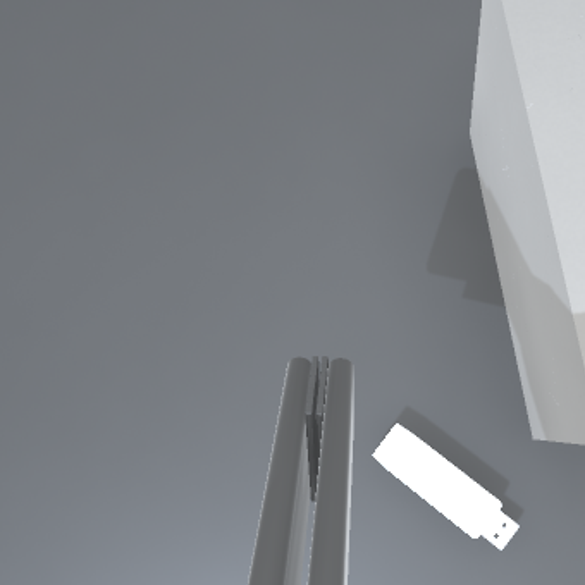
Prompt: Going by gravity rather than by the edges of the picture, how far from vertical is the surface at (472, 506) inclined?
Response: 90 degrees

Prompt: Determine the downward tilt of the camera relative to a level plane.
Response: 70 degrees

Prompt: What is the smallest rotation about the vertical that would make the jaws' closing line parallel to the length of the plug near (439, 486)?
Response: 36 degrees

